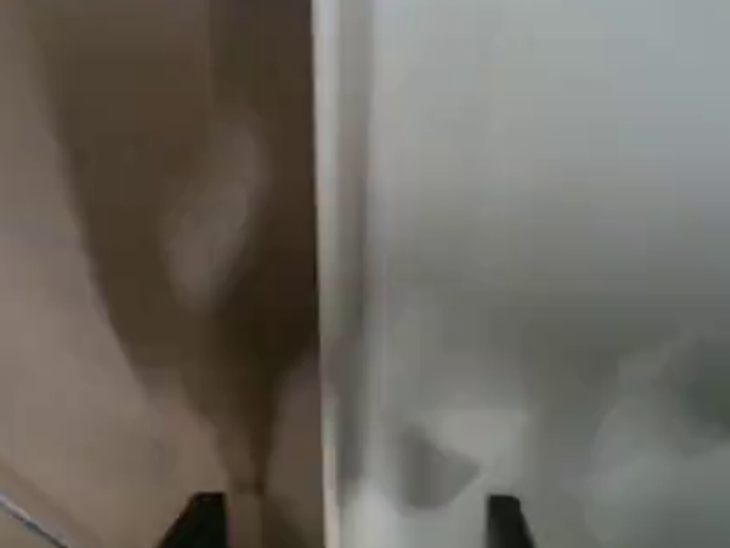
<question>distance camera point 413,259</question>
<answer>13.1 centimeters, roughly.</answer>
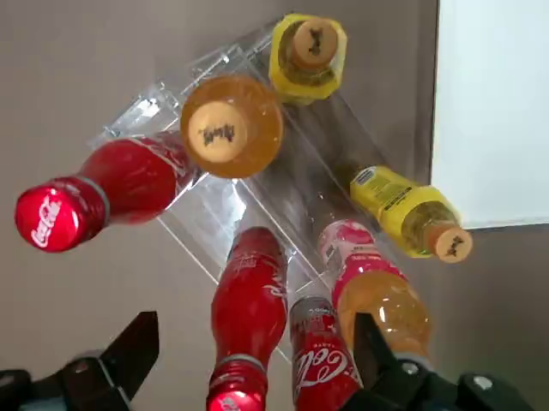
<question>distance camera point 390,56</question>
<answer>42.1 centimeters, roughly.</answer>
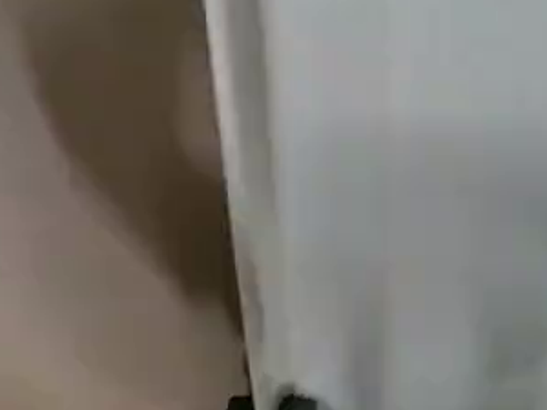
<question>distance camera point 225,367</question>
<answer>16.7 centimeters, roughly.</answer>
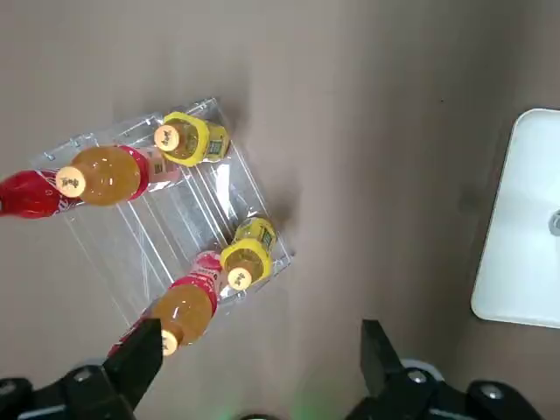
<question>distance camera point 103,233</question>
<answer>62.5 centimeters, roughly.</answer>
